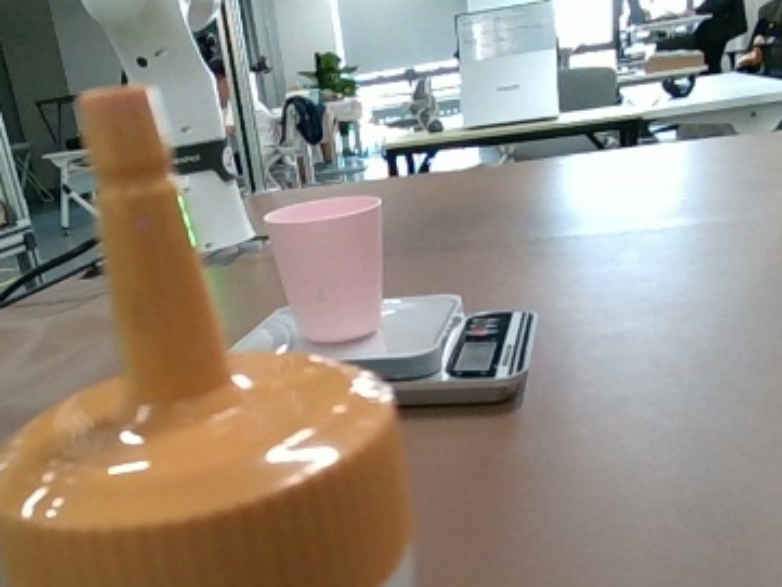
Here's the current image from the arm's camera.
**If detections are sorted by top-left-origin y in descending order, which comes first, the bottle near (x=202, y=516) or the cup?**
the bottle

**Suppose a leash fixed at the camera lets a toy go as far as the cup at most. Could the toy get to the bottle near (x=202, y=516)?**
yes

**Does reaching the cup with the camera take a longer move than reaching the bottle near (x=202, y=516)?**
yes

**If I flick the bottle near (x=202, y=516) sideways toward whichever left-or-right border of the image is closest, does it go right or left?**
left

